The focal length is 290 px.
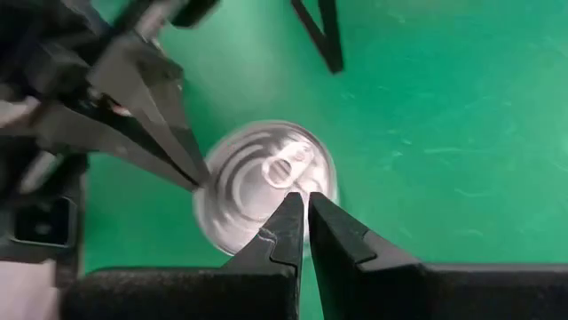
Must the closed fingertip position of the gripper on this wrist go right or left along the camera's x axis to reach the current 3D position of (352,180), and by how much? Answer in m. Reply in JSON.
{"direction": "right", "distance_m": 0.035}

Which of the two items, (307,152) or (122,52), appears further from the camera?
(307,152)

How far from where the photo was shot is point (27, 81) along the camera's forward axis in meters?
0.14

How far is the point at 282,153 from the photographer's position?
17.6 centimetres

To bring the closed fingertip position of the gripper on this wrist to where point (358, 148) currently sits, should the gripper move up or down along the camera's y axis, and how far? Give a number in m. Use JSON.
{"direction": "up", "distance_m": 0.025}

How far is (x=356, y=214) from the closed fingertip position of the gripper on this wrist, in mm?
81

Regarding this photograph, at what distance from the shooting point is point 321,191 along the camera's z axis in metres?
0.16

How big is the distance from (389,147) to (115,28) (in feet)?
0.57

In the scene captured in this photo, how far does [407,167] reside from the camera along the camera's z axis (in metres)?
0.18

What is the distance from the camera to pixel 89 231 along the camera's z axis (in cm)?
23.5

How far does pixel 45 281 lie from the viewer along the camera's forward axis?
22.5 centimetres

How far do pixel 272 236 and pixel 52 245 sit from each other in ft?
0.72

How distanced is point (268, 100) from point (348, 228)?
18.0 centimetres

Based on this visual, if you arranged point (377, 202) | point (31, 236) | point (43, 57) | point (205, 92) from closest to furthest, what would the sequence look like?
point (43, 57) < point (377, 202) < point (31, 236) < point (205, 92)

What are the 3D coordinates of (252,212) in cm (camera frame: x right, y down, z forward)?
(-1.7, 3.1, 16.8)

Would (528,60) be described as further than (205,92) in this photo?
No

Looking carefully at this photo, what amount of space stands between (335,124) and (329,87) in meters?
0.03

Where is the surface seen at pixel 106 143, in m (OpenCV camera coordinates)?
(-0.095, -0.008, 0.155)

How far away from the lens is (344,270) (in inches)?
2.55

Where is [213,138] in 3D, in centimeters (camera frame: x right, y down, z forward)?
(-5.7, -1.6, 23.9)

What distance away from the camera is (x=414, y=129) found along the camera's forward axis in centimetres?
19.2

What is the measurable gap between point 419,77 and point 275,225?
0.18m

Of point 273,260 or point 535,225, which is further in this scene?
point 535,225

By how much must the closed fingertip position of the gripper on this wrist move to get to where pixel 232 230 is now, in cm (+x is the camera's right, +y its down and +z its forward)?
(-3.9, 2.3, 5.6)

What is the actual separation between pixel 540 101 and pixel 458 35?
0.07 meters

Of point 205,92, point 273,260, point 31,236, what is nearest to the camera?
point 273,260

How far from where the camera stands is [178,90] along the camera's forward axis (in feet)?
0.61
